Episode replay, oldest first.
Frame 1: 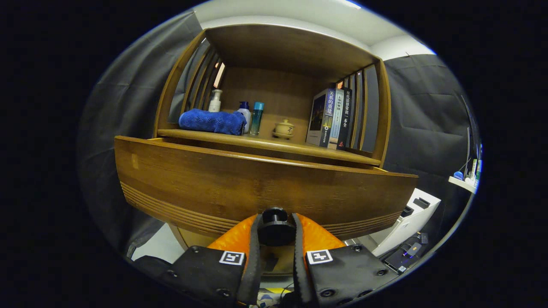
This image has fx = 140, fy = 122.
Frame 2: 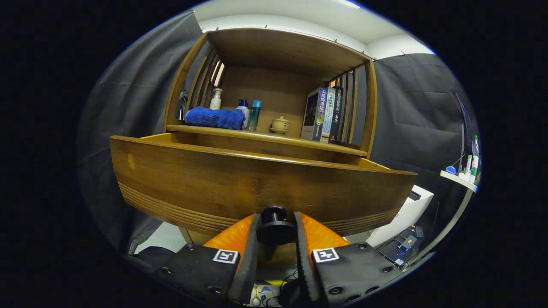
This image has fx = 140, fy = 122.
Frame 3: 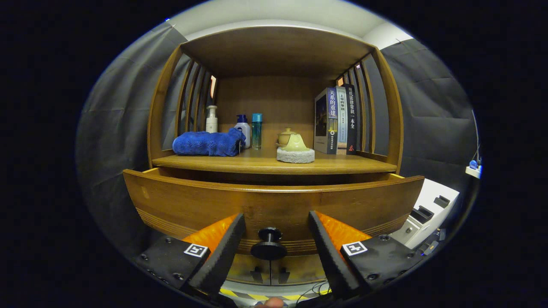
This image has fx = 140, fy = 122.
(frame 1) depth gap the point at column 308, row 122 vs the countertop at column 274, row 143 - 36.8 centimetres
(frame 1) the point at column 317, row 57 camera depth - 38.9 centimetres
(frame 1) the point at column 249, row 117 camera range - 54.5 centimetres
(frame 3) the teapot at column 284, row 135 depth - 52.5 centimetres
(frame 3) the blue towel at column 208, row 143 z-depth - 31.0 centimetres
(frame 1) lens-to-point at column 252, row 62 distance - 49.6 centimetres
